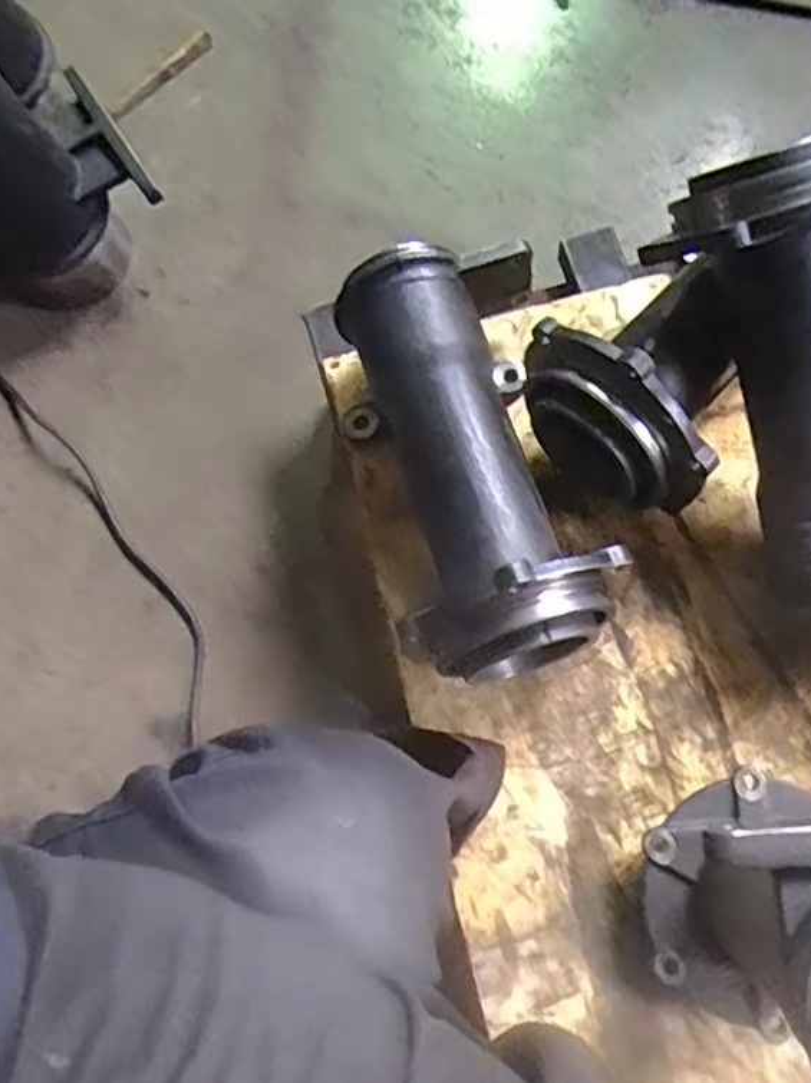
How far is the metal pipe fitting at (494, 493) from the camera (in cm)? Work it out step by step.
Endpoints: (346, 277), (568, 655)
Actual span ~ 31.1 cm
Span in the image = sqrt((568 - 346)**2 + (655 - 277)**2) = 438 px
Focal length ~ 840 px
Depth = focal length * actual span / span in the image = 840 * 31.1 / 438 = 59.6 cm
